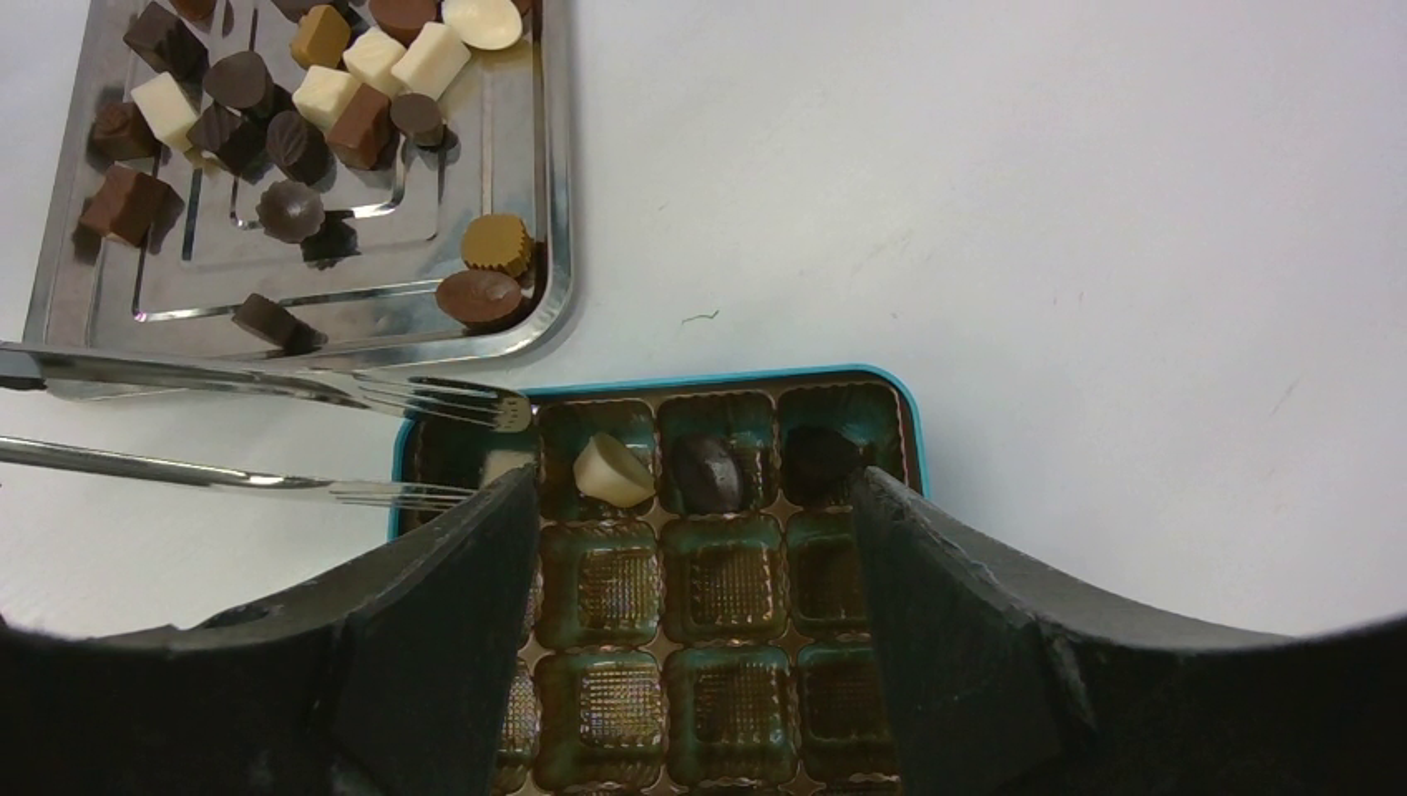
If I stand where the camera is, which way do I move my hand to go from the white cube @ [437, 57] to the brown cube @ [125, 208], left or right? Answer: left
Is the x-value of the brown cube @ [125, 208] larger than that of the white cube @ [437, 57] in the image? Answer: no
